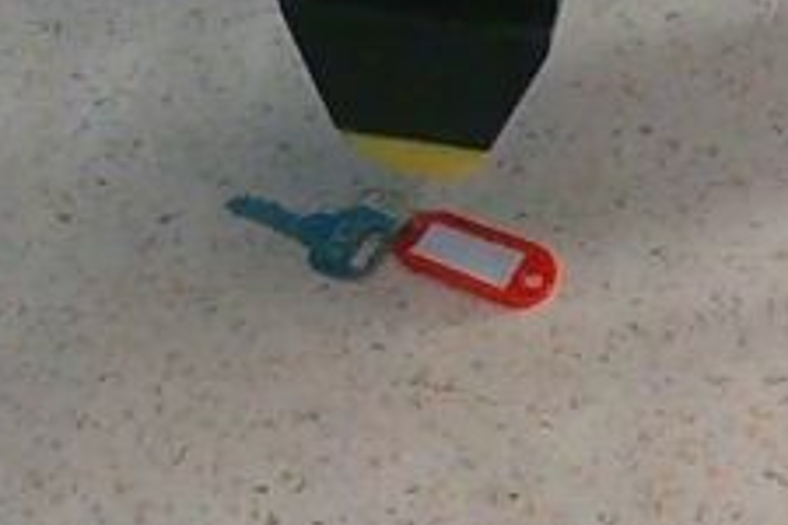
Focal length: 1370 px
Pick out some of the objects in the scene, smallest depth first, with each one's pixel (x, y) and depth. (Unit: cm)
1. red key tag: [509, 271]; 37.7 cm
2. blue key: [351, 243]; 39.0 cm

